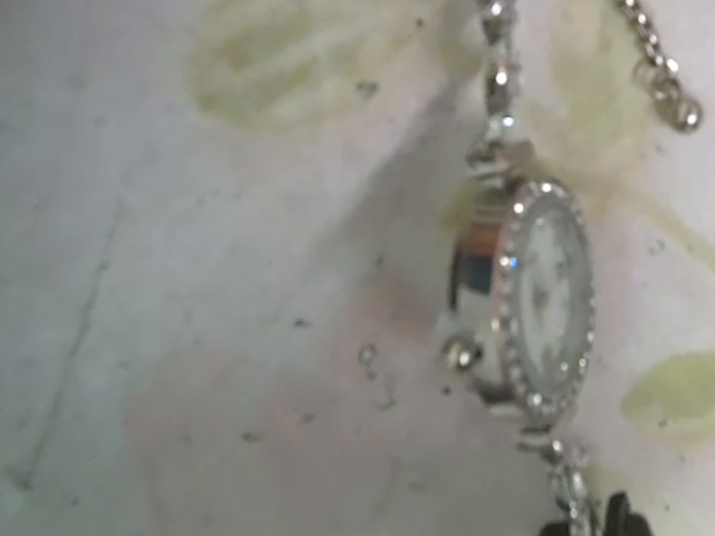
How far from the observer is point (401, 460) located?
0.10 meters

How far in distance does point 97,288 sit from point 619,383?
67mm

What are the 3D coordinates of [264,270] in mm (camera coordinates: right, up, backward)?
(-10, 0, -94)

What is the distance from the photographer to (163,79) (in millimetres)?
87

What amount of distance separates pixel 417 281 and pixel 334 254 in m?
0.01

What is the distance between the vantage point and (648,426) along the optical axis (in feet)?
0.32

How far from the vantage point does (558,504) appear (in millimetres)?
103

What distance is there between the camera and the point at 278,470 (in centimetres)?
10.5

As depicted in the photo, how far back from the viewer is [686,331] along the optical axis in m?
0.09

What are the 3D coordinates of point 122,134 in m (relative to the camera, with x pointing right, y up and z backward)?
(-0.025, 0.015, -0.089)

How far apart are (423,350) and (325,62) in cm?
3.7

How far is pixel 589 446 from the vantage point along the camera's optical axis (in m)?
0.10

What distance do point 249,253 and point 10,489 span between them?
41mm

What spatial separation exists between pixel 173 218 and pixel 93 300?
0.01 m

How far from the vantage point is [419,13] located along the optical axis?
0.08 meters

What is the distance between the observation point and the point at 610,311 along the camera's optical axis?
0.302 ft

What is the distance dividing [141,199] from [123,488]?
0.04 meters

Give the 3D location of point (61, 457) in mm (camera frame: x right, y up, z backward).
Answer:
(-34, -21, -106)
